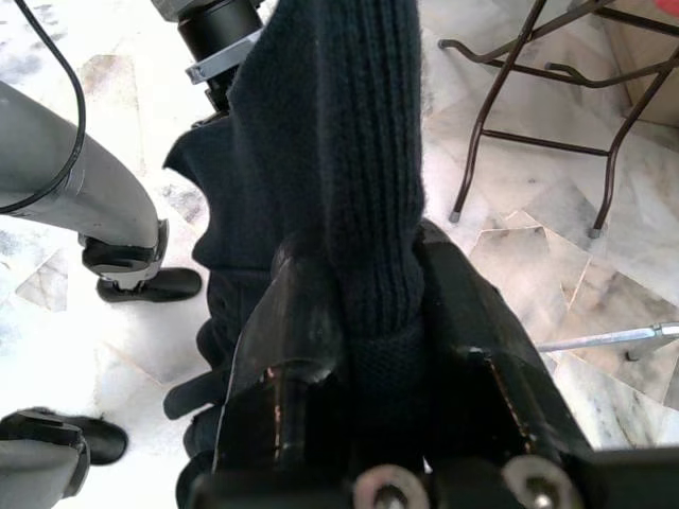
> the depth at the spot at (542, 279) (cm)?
The depth is 111.8 centimetres.
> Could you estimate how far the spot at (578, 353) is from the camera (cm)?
It's 107.8 centimetres away.
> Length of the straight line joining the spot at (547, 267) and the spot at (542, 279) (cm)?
That's roughly 4.1 centimetres.
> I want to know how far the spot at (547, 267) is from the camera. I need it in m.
Estimated at 1.135 metres.
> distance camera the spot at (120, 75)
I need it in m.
Roughly 1.020 metres.
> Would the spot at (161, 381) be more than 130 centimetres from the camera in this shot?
nope
